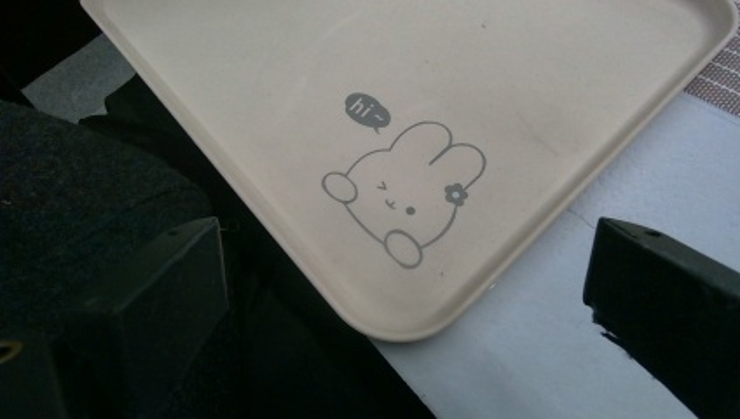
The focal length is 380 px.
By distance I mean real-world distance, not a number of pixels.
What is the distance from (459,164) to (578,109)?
0.232 ft

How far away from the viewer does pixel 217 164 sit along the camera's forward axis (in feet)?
0.68

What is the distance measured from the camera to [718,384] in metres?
0.07

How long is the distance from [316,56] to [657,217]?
0.676 ft

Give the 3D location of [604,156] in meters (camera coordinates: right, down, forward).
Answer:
(0.113, -0.025, 0.180)

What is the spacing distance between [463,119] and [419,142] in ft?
0.09

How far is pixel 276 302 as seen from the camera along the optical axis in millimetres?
194

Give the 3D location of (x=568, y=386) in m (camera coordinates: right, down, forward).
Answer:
(0.078, 0.070, 0.148)

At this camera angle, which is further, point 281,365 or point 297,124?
point 297,124

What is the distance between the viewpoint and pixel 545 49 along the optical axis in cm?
21.9

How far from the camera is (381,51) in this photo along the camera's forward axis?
0.24 meters

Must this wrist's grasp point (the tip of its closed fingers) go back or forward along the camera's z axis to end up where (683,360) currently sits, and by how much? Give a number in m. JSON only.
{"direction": "back", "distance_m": 0.041}

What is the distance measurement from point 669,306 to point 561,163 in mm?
127

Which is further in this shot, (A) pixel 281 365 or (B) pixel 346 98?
(B) pixel 346 98

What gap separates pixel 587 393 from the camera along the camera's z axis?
0.15m

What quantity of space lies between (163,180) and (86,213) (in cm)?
4.6

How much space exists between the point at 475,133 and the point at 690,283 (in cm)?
14.3

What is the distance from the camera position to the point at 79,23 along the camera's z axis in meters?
1.10

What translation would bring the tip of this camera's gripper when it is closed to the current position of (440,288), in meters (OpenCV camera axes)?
(0.023, 0.029, 0.056)

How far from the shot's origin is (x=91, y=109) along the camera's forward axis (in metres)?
1.16

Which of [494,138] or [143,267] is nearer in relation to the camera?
[143,267]

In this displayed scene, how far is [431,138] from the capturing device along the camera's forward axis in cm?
20.4

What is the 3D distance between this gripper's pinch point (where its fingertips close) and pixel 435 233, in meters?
0.07

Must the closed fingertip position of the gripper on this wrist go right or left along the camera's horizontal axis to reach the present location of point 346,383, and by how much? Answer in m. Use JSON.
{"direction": "left", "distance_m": 0.019}

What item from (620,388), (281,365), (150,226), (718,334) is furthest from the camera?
(150,226)

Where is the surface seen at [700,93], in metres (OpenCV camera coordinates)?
(0.171, -0.060, 0.195)

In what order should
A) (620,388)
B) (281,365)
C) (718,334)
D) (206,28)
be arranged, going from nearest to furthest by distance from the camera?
(718,334) → (620,388) → (281,365) → (206,28)
